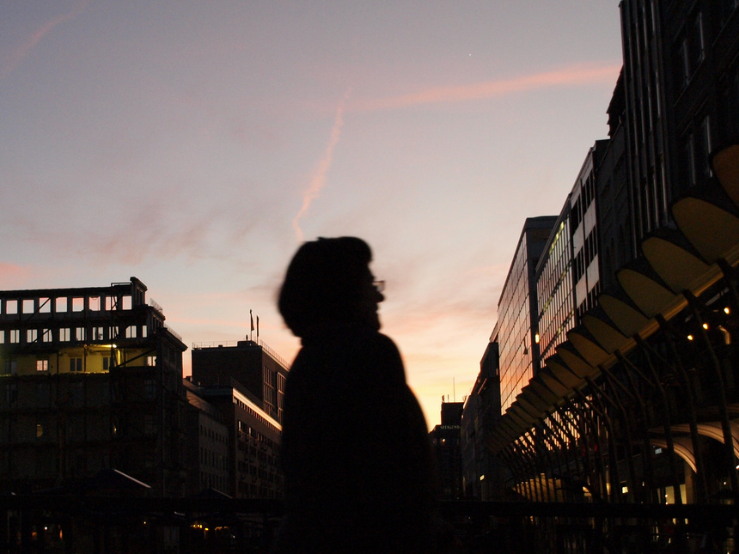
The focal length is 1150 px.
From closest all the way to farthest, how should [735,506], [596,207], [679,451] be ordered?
[735,506] < [679,451] < [596,207]

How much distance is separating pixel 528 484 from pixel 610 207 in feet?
59.2

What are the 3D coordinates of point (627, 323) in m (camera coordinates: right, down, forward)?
(4.10, 0.75, 18.66)

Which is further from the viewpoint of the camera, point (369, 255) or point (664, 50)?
point (664, 50)

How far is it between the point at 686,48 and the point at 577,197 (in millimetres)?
30555

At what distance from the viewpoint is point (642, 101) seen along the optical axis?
4574 cm

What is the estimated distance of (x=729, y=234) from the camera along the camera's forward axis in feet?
42.1

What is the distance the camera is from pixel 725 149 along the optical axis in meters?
11.4

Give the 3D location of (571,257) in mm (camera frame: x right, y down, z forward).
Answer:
(12321, -1192, 71363)

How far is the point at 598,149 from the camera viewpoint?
200 feet

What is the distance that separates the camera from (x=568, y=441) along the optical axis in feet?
103

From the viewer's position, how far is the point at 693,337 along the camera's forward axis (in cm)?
1543

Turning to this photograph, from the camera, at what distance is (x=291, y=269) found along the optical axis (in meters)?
3.52

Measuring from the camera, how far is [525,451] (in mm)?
41545

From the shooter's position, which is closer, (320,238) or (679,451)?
(320,238)

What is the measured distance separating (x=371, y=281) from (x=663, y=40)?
3984 centimetres

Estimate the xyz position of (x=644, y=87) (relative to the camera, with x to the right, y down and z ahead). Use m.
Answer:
(10.53, -7.28, 45.15)

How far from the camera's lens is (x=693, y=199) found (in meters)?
13.2

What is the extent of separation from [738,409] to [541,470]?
9.79 meters

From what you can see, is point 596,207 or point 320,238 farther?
point 596,207

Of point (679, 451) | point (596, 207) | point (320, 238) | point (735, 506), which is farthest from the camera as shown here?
point (596, 207)

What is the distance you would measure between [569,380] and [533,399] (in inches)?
318

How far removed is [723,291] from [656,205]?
98.2ft
